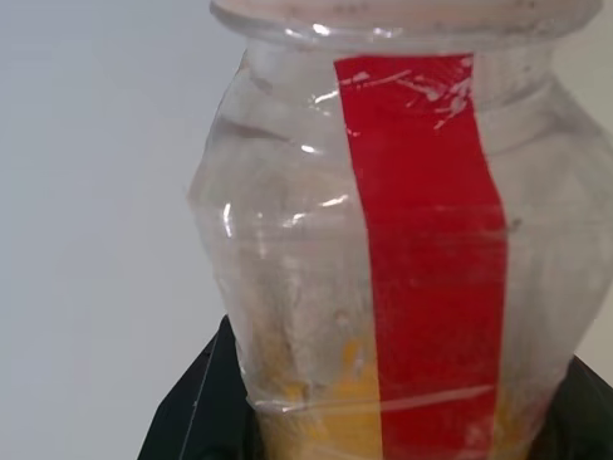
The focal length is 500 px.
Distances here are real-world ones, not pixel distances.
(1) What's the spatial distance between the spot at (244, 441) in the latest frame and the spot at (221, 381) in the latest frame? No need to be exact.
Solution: About 1 cm
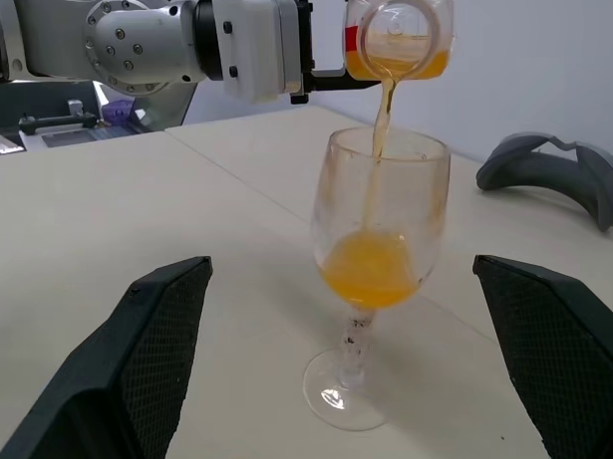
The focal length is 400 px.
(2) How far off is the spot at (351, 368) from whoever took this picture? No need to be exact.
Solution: About 27 cm
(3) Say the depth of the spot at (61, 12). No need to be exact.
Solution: About 22 cm
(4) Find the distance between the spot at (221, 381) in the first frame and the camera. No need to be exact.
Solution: About 7 cm
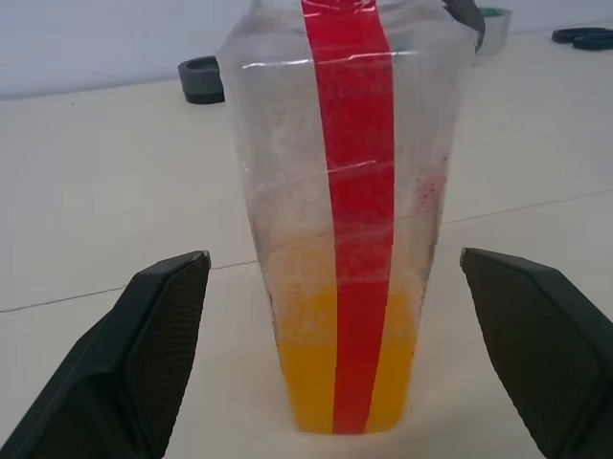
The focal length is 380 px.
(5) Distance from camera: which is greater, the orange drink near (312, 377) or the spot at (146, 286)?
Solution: The orange drink near (312, 377)
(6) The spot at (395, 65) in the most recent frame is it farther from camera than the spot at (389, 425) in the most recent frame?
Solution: Nope
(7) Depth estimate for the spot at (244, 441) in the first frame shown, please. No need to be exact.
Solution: About 6 cm
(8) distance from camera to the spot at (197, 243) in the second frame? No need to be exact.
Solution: About 42 cm
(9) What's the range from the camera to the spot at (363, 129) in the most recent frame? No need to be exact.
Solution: About 8 cm
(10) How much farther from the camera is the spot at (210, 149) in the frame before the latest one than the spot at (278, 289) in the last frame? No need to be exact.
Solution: 58 cm
